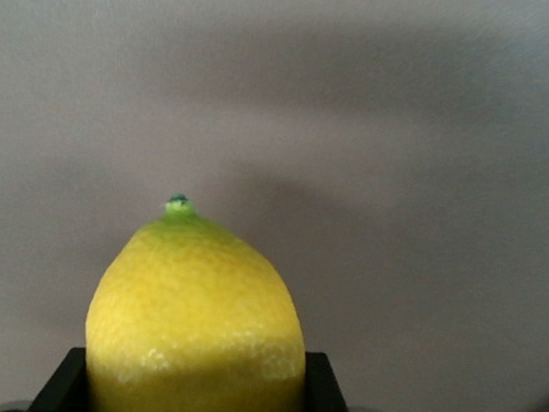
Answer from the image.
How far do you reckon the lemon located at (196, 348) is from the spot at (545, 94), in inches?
7.1
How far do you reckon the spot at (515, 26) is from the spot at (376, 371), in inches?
6.6
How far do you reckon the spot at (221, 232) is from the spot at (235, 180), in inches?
2.6
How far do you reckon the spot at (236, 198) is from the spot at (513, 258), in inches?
5.1
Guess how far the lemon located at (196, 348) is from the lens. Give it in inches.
5.2
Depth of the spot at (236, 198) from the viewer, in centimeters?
22.8
